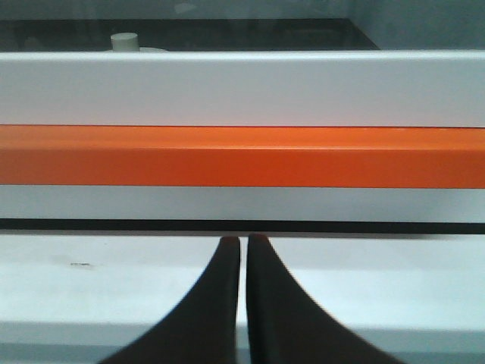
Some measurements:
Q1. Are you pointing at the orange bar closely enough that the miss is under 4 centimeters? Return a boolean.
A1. False

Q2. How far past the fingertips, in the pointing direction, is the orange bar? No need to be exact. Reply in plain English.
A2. Roughly 8 centimeters.

